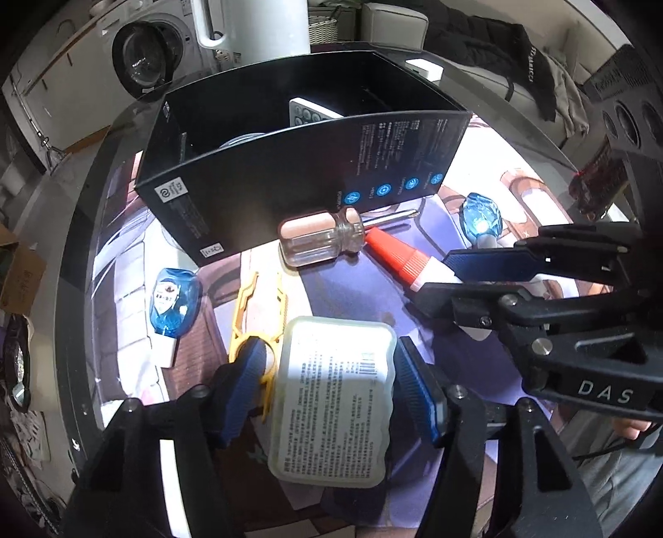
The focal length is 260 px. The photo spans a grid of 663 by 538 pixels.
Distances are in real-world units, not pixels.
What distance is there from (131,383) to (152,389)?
0.061ft

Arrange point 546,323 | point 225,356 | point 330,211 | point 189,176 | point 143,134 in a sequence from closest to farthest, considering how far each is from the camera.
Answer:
point 546,323
point 189,176
point 225,356
point 330,211
point 143,134

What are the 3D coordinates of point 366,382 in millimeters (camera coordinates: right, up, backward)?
(15, -46, -101)

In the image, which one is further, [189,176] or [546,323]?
[189,176]

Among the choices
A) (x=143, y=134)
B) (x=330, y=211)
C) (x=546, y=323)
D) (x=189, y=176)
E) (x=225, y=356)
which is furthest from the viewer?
(x=143, y=134)

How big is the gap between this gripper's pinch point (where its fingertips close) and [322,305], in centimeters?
1.9

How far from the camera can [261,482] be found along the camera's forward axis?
92 mm

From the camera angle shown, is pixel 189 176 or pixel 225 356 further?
pixel 225 356

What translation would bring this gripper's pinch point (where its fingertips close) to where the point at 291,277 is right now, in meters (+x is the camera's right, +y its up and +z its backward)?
(-0.021, 0.034, -0.009)

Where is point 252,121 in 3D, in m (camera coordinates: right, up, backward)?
(-0.063, 0.124, -0.172)

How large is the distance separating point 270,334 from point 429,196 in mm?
142

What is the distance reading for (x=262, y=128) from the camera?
7.16 inches

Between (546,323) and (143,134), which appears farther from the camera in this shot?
(143,134)

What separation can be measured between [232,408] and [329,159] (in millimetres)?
108

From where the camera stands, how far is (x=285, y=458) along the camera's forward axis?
8.6cm

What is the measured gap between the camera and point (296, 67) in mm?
145

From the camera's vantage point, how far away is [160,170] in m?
0.105

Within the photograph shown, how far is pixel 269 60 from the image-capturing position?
13.2 cm

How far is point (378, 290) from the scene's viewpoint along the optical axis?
0.138m

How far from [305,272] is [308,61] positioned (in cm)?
16.2

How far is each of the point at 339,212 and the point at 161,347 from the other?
12.2 cm

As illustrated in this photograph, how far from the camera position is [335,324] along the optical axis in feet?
0.365

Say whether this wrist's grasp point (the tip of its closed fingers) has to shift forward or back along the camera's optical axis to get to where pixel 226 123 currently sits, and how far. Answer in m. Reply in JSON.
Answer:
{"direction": "forward", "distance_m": 0.032}

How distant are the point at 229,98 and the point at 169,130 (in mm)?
51

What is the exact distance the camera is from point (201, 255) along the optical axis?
0.131m

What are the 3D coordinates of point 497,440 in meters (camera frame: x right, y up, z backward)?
(0.096, -0.095, -0.099)

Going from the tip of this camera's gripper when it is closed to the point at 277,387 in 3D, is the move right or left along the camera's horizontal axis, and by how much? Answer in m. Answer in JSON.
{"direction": "left", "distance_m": 0.022}
